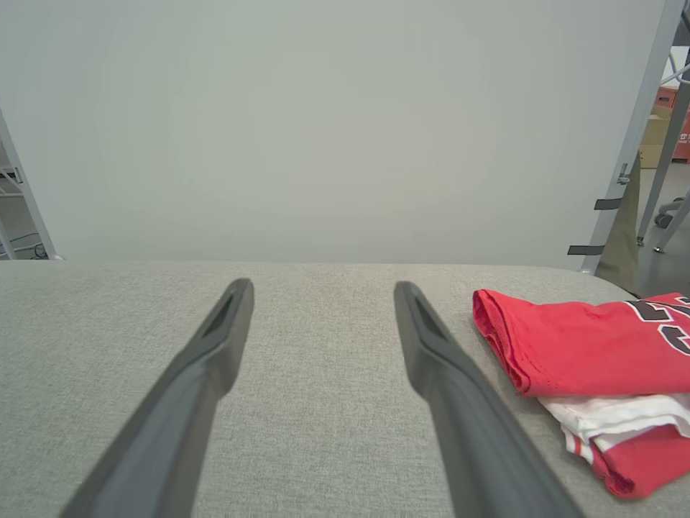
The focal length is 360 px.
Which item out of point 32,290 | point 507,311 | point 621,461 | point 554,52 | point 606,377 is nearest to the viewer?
point 621,461

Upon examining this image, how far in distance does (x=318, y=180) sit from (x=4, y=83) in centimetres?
65.5

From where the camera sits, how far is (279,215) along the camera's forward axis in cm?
71.5

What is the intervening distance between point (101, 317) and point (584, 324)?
47.5 cm

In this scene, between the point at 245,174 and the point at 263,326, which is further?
the point at 245,174

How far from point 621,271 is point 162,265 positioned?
0.98 m

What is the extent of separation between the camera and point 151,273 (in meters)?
0.46

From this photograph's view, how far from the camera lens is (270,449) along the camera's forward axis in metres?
0.23

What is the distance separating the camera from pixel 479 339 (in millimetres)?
346

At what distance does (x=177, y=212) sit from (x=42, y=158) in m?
0.31

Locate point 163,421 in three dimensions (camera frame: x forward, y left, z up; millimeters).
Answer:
(60, 32, -29)

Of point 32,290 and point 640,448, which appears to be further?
point 32,290

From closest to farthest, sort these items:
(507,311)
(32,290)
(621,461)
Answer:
(621,461) < (507,311) < (32,290)

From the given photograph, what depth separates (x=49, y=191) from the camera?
715mm

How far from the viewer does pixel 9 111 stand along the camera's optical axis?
636mm

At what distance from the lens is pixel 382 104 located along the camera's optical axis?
0.61 metres

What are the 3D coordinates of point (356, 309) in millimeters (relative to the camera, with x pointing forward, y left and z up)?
(381, -12, -55)

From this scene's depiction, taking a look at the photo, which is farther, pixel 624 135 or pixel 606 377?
pixel 624 135

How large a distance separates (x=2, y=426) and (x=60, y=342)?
95 mm

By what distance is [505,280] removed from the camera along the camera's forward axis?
46.3 cm

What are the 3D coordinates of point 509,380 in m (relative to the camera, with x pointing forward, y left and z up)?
(0.299, -0.132, -0.099)

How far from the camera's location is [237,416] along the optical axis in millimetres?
255

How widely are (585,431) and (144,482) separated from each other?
269mm
